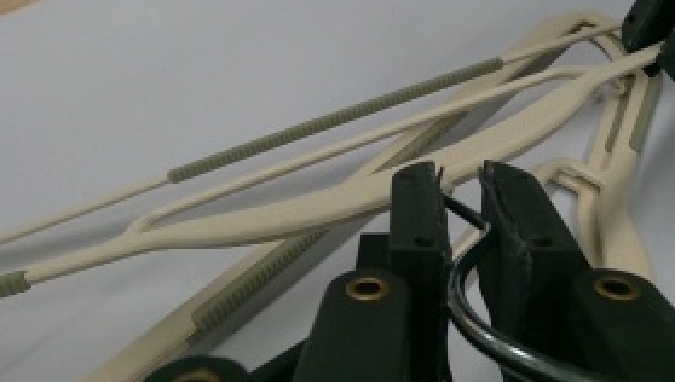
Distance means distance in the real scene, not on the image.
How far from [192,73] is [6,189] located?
0.110 m

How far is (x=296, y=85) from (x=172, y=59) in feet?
0.283

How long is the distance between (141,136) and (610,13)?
0.288m

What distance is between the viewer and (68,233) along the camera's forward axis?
9.26 inches

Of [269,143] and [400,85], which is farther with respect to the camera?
[400,85]

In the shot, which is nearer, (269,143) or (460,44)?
(269,143)

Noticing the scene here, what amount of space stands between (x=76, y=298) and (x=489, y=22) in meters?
0.267

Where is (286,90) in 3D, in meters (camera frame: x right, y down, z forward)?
(-0.027, -0.055, 0.292)

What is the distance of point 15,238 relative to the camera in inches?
9.22

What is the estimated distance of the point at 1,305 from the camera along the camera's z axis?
0.212 metres

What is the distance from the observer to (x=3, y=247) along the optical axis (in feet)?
0.767

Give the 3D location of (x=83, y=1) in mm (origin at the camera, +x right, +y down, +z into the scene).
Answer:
(-182, -138, 400)

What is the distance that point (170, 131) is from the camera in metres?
0.277

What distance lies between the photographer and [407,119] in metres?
0.242

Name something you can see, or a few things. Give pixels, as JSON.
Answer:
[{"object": "wire hook", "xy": [494, 344]}]

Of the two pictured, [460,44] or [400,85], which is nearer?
[400,85]

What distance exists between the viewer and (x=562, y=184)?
216 mm

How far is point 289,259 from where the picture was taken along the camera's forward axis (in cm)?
20.7
